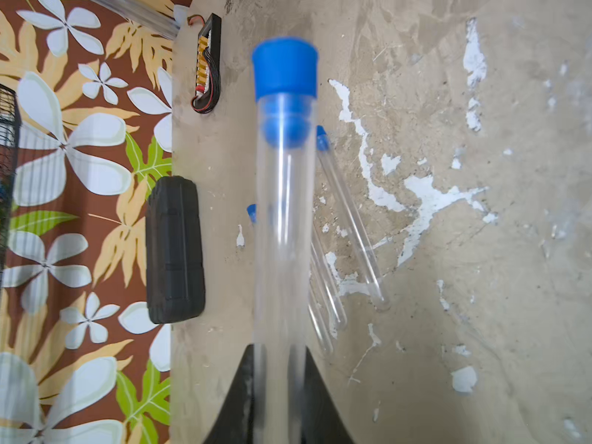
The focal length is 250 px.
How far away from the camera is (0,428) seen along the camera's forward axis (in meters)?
0.374

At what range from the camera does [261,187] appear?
0.064 meters

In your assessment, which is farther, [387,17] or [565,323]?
[387,17]

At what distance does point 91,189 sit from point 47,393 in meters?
0.368

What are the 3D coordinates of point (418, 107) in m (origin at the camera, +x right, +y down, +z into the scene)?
(0.088, -0.078, 0.188)

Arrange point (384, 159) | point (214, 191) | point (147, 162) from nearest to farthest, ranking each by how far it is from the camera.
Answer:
point (384, 159) < point (214, 191) < point (147, 162)

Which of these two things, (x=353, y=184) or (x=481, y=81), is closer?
(x=481, y=81)

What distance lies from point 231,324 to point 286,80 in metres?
0.363

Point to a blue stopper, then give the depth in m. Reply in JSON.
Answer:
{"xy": [285, 69], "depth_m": 0.057}

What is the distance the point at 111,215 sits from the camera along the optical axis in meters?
0.527

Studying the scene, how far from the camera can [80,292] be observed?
1.540 feet

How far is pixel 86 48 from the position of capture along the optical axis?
1.770ft

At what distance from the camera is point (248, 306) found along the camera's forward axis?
0.333 metres

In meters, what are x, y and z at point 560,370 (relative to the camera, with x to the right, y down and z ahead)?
(0.130, 0.069, 0.135)

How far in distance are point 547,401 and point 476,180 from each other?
0.113m

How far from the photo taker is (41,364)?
1.367 feet

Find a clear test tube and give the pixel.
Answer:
(283, 230)

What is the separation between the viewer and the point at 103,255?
0.506m

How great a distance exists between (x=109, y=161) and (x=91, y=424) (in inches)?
19.96
